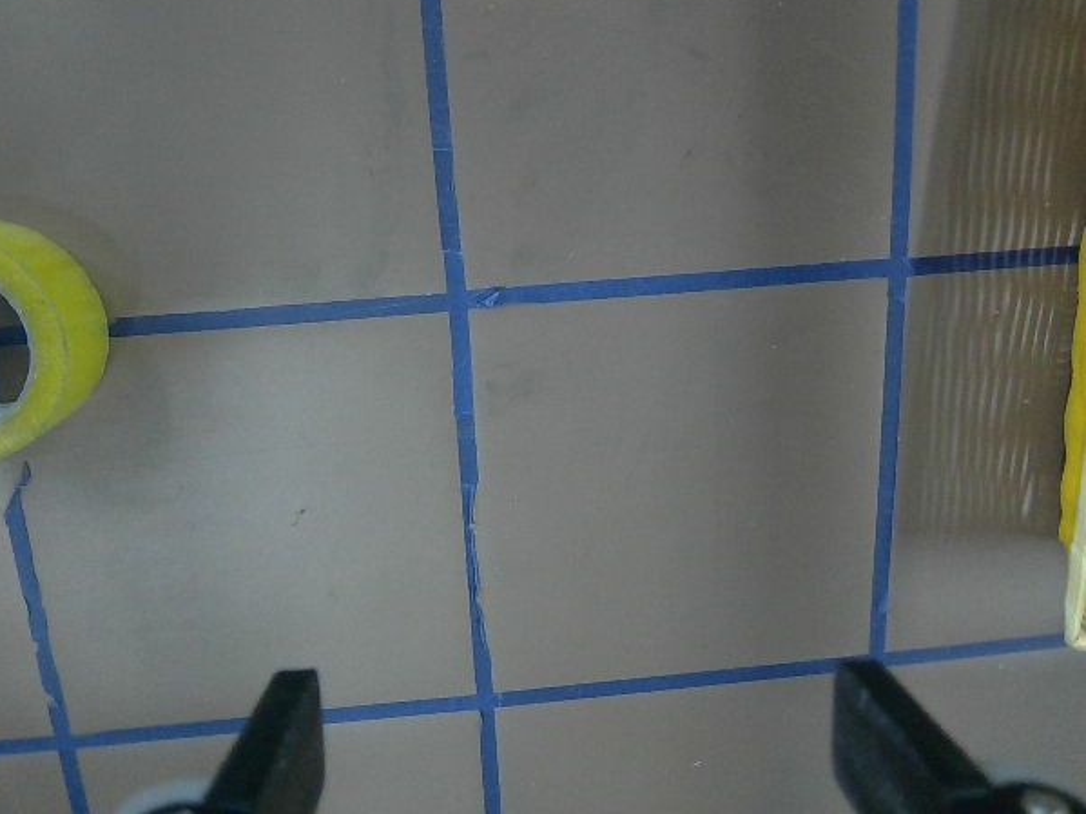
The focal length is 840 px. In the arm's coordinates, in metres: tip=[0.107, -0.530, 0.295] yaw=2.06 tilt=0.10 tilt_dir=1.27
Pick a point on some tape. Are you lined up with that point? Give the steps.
Tape: at (40, 280)
Where the gripper would land: (494, 388)
Offset right in the image ≈ -0.207 m
Offset up in the image ≈ 0.066 m
Image right, in the arm's axes = (cos(yaw), sin(yaw)) = (cos(2.06), sin(2.06)) = (-0.470, 0.883)
Image up, in the arm's axes = (-sin(yaw), cos(yaw)) = (-0.883, -0.470)
Move = offset right × image right + offset up × image up = -0.207 × (-0.470, 0.883) + 0.066 × (-0.883, -0.470) = (0.039, -0.214) m
Goal = tip + move = (0.107, -0.530) + (0.039, -0.214) = (0.146, -0.744) m
Length of the move = √(0.039² + (-0.214)²) = 0.218 m
Lined up (within 0.02 m)? 0.218 ≥ 0.02, so no
